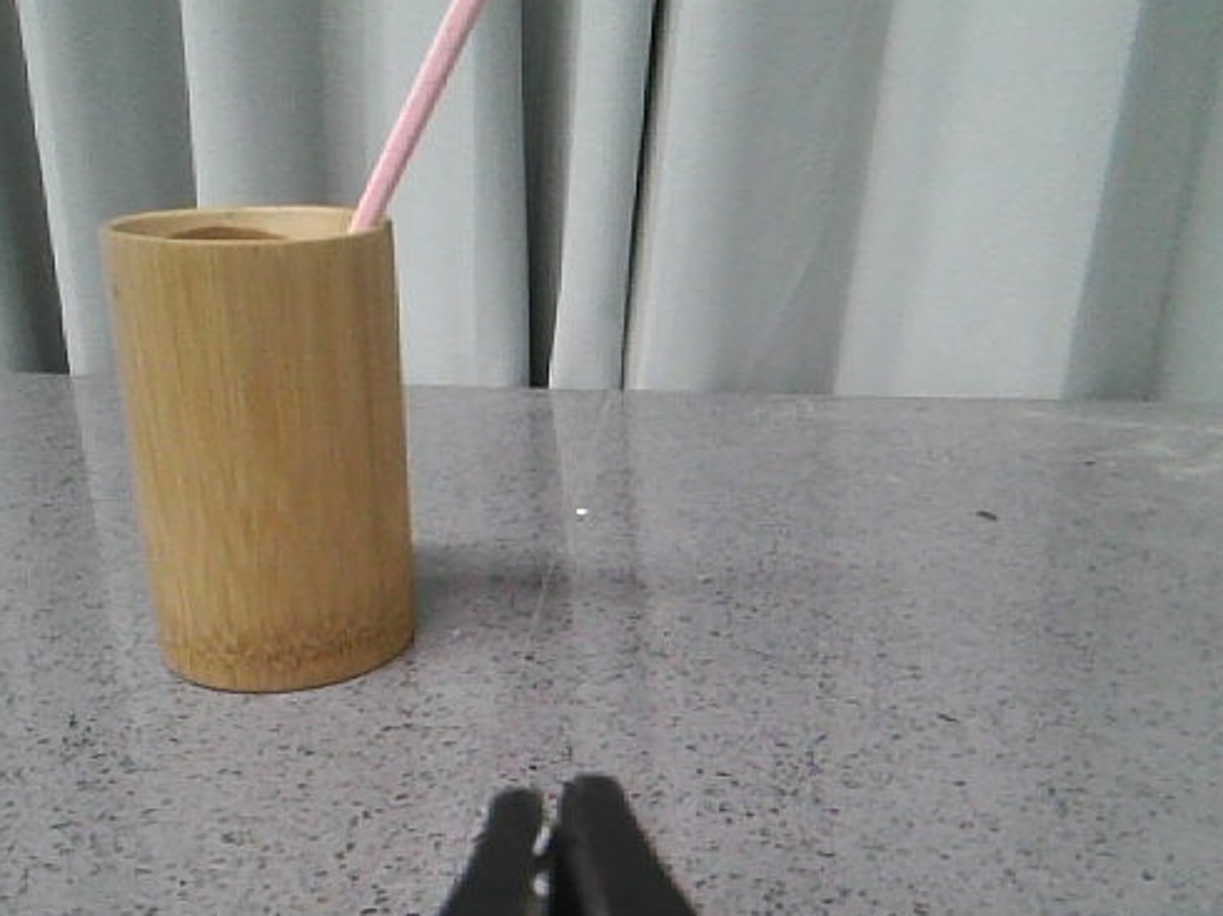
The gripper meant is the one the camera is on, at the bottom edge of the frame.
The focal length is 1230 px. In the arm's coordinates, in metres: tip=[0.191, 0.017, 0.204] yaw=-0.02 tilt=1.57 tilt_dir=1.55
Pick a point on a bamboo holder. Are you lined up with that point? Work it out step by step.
Bamboo holder: pixel (260, 443)
Where the gripper would land if it went straight down: below the picture
Offset right in the picture ≈ -0.081 m
Offset up in the picture ≈ 0.214 m
Picture right, in the arm's axes = (cos(yaw), sin(yaw)) = (cos(-0.02), sin(-0.02)) = (1.000, -0.020)
Picture up, in the arm's axes = (-sin(yaw), cos(yaw)) = (0.020, 1.000)
Move = offset right × picture right + offset up × picture up = -0.081 × (1.000, -0.020) + 0.214 × (0.020, 1.000) = (-0.077, 0.216) m
Goal = tip + move = (0.191, 0.017) + (-0.077, 0.216) = (0.114, 0.233) m
Distance to move = √((-0.077)² + 0.216²) = 0.229 m
Lined up (within 0.02 m)? 0.229 ≥ 0.02, so no
